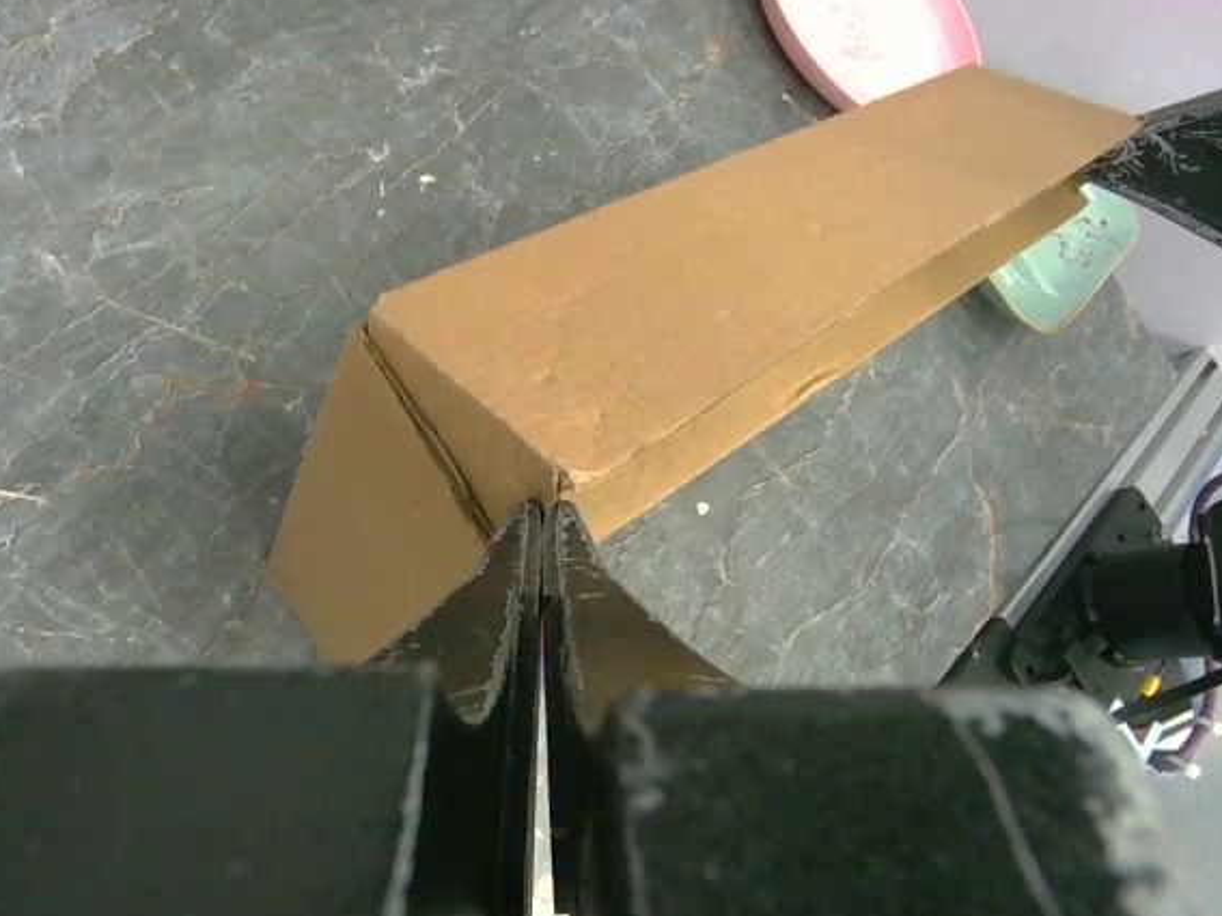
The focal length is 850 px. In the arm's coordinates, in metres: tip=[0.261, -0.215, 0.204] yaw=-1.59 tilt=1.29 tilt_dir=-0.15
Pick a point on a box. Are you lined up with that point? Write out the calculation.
Box: pixel (591, 361)
Going straight down, the gripper lands at: (543, 522)
Offset right in the image: about 0.007 m
Offset up in the image: about 0.030 m
Image right, in the arm's axes = (cos(yaw), sin(yaw)) = (cos(-1.59), sin(-1.59)) = (-0.019, -1.000)
Image up, in the arm's axes = (-sin(yaw), cos(yaw)) = (1.000, -0.019)
Move = offset right * image right + offset up * image up = 0.007 * (-0.019, -1.000) + 0.030 * (1.000, -0.019) = (0.030, -0.008) m
Target = tip + move = (0.261, -0.215) + (0.030, -0.008) = (0.291, -0.223) m
Distance to move = sqrt(0.030^2 + (-0.008)^2) = 0.031 m
Lined up (within 0.02 m)? 0.031 >= 0.02, so no
